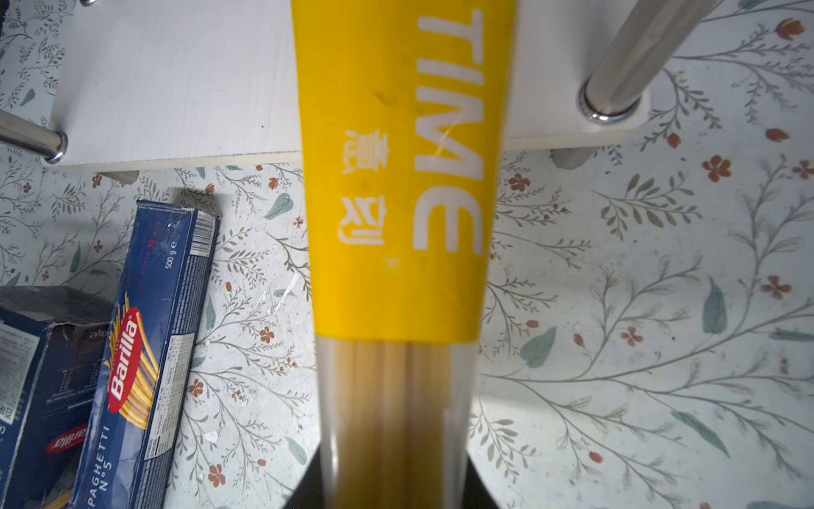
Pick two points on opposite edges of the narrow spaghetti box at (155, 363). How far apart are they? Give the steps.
Physical size ≈ 7.5 cm
Opposite edges: (104, 352), (187, 370)
Size in the image = √((187 − 104)² + (370 − 352)²) = 85 px
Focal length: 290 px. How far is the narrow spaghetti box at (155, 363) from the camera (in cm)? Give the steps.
Distance from the camera = focal length × physical size ÷ size in the image = 290 × 7.5 ÷ 85 = 25.6 cm
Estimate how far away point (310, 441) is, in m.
0.239
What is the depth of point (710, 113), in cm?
20.4
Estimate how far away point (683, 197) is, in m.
0.200
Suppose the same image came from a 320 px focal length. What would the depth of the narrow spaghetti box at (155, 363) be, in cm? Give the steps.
Distance from the camera = focal length × physical size ÷ size in the image = 320 × 7.5 ÷ 85 = 28.2 cm
